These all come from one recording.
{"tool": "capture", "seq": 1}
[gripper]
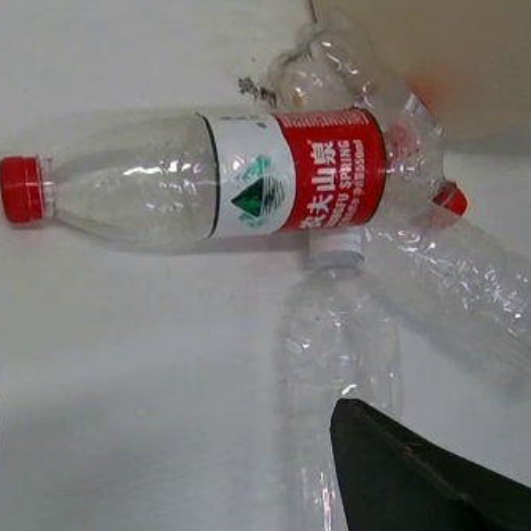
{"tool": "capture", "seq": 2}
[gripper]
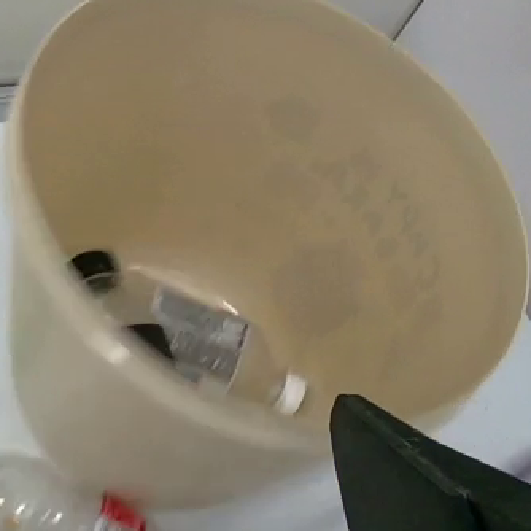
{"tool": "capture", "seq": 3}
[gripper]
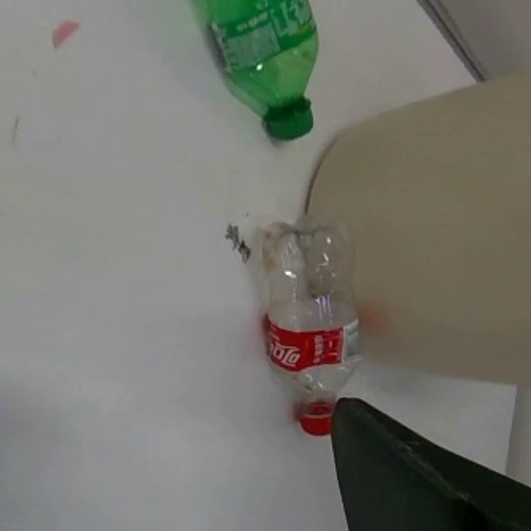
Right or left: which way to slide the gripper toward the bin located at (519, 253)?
right
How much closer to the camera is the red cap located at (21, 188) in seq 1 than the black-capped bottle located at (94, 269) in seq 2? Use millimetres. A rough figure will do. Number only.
114
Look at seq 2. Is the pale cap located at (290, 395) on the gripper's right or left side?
right
